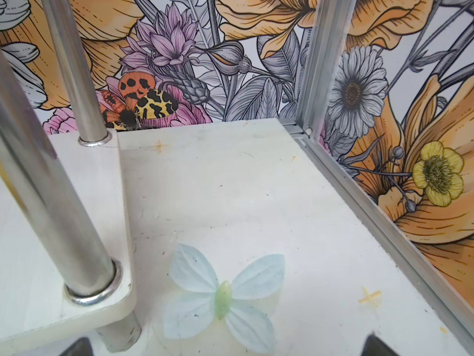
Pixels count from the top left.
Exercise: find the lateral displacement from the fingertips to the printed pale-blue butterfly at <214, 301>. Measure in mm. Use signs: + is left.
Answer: 12
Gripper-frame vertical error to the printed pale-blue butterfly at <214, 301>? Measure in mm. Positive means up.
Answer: -85
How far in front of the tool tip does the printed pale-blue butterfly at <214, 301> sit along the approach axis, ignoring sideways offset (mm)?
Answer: 100
